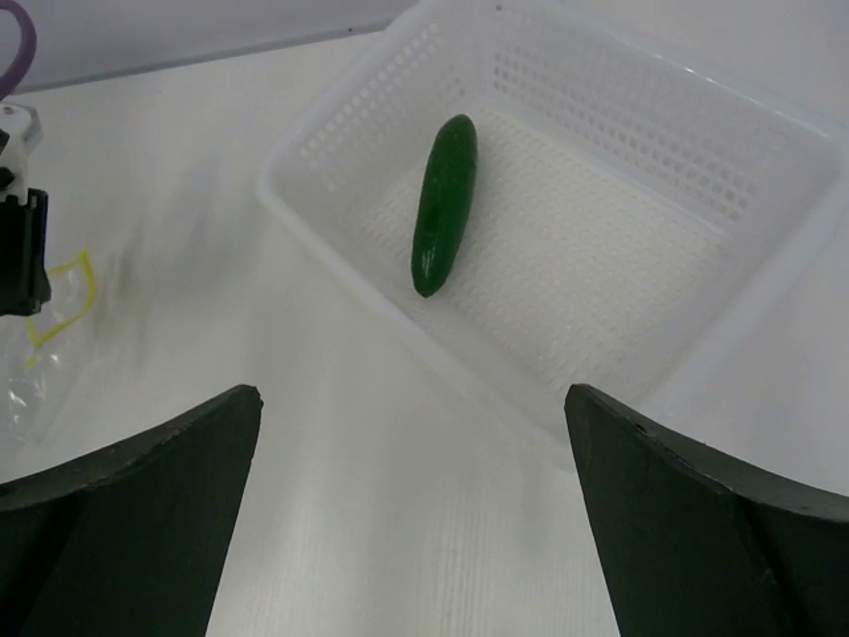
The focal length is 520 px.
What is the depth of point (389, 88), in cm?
44.3
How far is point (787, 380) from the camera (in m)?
0.352
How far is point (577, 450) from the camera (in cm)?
14.2
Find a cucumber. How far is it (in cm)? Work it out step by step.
Location: (453, 162)
Edge pixels: (419, 201), (469, 210)
Span in pixels = sqrt((469 - 419)^2 + (210 - 201)^2) = 51 px
True span: about 4.1 cm
Distance = focal length * true span / span in pixels = 520 * 4.1 / 51 = 41.8 cm
